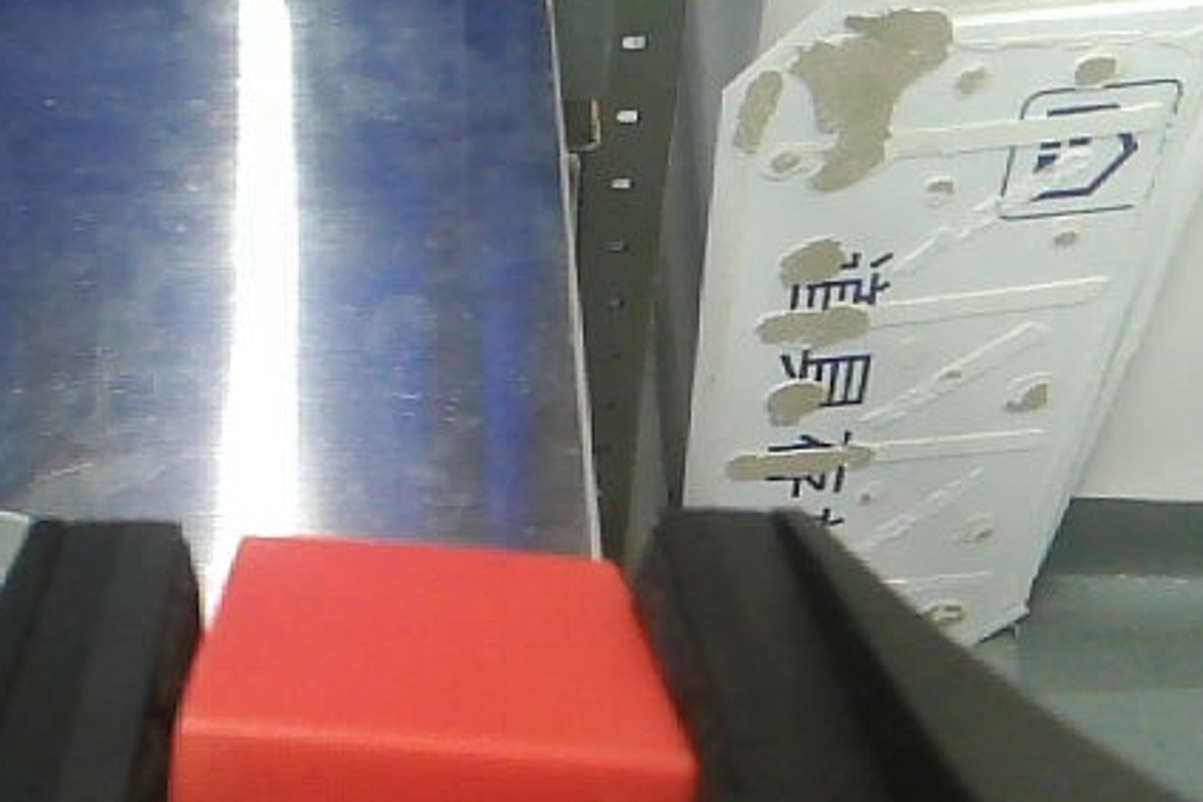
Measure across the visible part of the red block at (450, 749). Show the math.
Actual size ≈ 3.2 cm
Opposite edges: (174, 749), (689, 749)
Size in the image = 689 - 174 = 515 px
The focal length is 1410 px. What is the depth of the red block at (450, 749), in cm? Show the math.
Depth = focal length * actual size / size in the image = 1410 * 3.2 / 515 = 8.8 cm
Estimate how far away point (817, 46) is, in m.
0.82
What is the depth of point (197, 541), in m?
0.37
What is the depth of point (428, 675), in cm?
9.4
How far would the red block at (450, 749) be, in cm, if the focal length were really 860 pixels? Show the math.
Depth = focal length * actual size / size in the image = 860 * 3.2 / 515 = 5.3 cm
